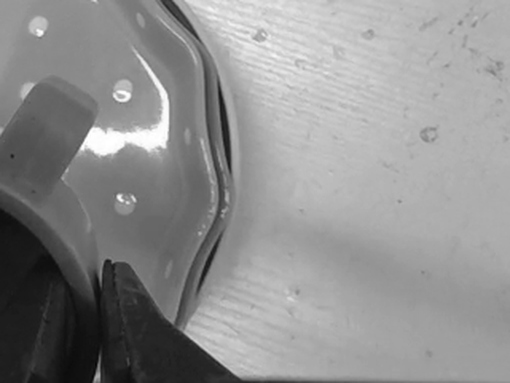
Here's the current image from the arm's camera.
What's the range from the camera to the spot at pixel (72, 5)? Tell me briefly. About 0.264 metres from the camera.
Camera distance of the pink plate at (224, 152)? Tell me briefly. About 0.256 metres from the camera.
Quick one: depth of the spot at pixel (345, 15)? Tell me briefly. Looks like 0.297 metres.
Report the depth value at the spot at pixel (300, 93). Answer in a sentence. That's 0.300 metres.
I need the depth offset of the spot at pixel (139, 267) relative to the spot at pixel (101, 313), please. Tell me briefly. 0.136 metres, approximately.
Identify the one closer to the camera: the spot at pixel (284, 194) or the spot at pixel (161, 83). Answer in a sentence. That would be the spot at pixel (161, 83).
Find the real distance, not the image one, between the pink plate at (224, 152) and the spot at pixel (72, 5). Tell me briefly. Approximately 0.084 metres.
